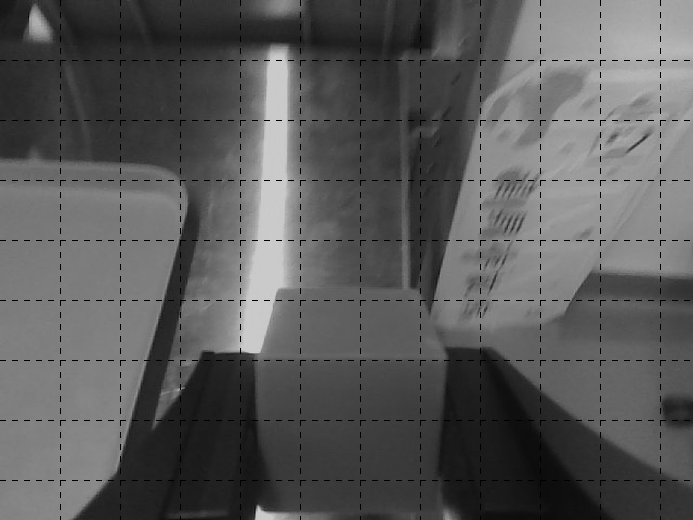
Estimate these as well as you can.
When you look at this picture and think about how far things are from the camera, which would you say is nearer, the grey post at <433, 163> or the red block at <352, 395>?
The red block is nearer.

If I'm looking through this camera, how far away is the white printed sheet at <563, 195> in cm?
86.8 centimeters from the camera.

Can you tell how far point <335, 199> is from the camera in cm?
It's about 35.4 centimeters away.

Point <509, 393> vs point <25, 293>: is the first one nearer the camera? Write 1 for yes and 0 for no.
1

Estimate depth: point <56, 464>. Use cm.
Roughly 25.9 centimeters from the viewpoint.

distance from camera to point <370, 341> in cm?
Roughly 9.3 centimeters.

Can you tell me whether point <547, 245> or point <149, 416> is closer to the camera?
Point <149, 416> is the nearer one.

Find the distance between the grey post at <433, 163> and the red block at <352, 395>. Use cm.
About 66.3 centimeters apart.

